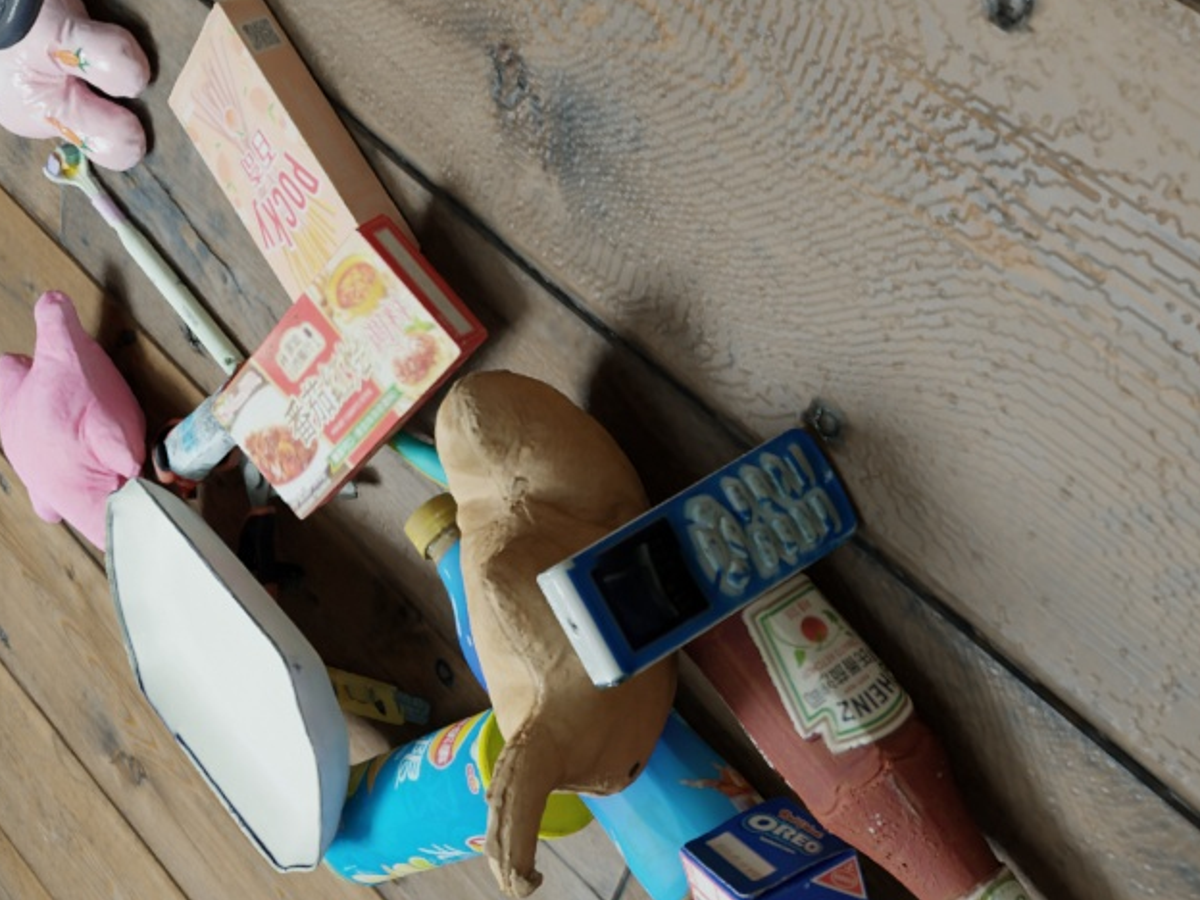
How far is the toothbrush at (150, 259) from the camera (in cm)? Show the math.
Edge pixels: (53, 149), (243, 362)
Real size across the view ≈ 16.6 cm
Size in pixels = √((243 − 53)² + (362 − 149)²) = 285 px
Focal length ≈ 1760 px
Depth = focal length × real size ÷ size in pixels = 1760 × 16.6 ÷ 285 = 102.5 cm
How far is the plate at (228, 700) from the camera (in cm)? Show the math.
Edge pixels: (106, 509), (340, 823)
Real size across the view ≈ 22.2 cm
Size in pixels = √((340 − 106)² + (823 − 509)²) = 392 px
Depth = focal length × real size ÷ size in pixels = 1760 × 22.2 ÷ 392 = 99.7 cm
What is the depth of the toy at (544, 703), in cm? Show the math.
Edge pixels: (468, 373), (531, 894)
Real size across the view ≈ 20.8 cm
Size in pixels = √((531 − 468)² + (894 − 373)²) = 525 px
Depth = focal length × real size ÷ size in pixels = 1760 × 20.8 ÷ 525 = 69.7 cm
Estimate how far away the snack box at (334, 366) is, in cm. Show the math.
Edge pixels: (436, 270), (251, 463)
Real size across the view ≈ 12.7 cm
Size in pixels = √((436 − 251)² + (463 − 270)²) = 267 px
Depth = focal length × real size ÷ size in pixels = 1760 × 12.7 ÷ 267 = 83.7 cm
